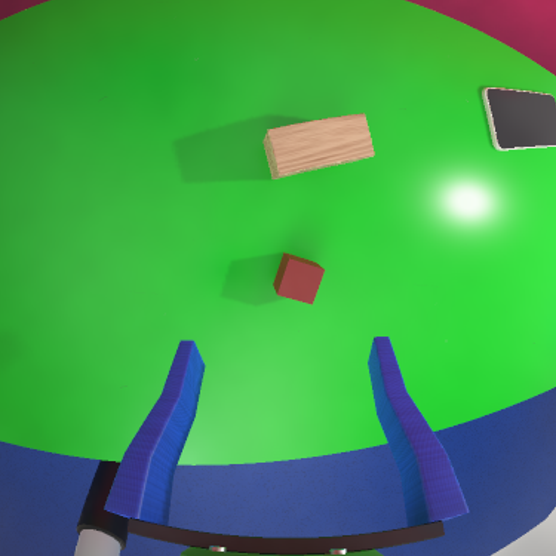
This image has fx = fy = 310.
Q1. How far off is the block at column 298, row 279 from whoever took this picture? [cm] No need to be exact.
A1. About 25 cm from the camera.

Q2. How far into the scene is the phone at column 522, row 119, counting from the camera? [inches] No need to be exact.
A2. About 10 in from the camera.

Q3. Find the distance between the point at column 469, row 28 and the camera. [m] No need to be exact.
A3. The camera is 0.23 m from the point at column 469, row 28.

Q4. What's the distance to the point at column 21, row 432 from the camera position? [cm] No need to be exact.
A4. I'd say 28 cm.

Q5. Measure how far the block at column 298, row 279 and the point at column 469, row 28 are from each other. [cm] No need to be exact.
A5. I'd say 36 cm.

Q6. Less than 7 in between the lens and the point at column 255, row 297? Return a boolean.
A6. False

